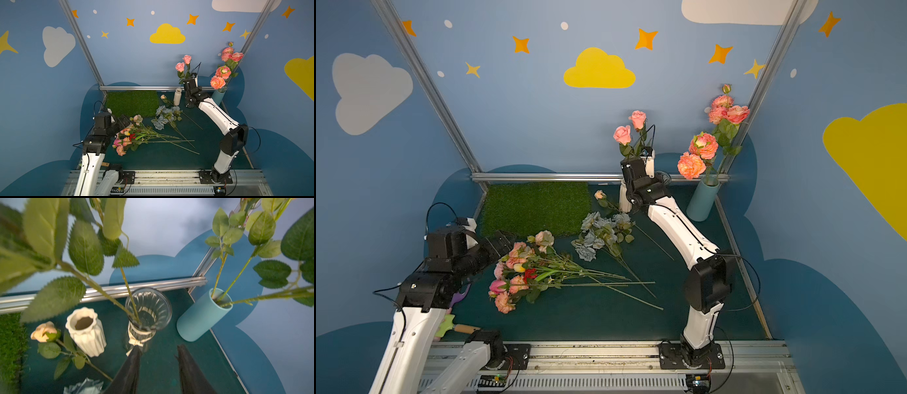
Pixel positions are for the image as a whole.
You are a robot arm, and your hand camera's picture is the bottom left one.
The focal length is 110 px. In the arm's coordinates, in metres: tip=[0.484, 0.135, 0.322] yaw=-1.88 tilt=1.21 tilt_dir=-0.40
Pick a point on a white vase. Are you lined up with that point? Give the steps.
White vase: pixel (88, 336)
Going straight down, the gripper lands at: (132, 384)
Offset right in the picture ≈ -0.108 m
Offset up in the picture ≈ 0.060 m
Picture right, in the arm's axes = (cos(yaw), sin(yaw)) = (cos(-1.88), sin(-1.88)) = (-0.304, -0.953)
Picture up, in the arm's axes = (-sin(yaw), cos(yaw)) = (0.953, -0.304)
Move = offset right × picture right + offset up × picture up = -0.108 × (-0.304, -0.953) + 0.060 × (0.953, -0.304) = (0.090, 0.085) m
Goal = tip + move = (0.484, 0.135) + (0.090, 0.085) = (0.574, 0.220) m
Distance to move = √(0.090² + 0.085²) = 0.124 m
Lined up (within 0.02 m)? 0.124 ≥ 0.02, so no
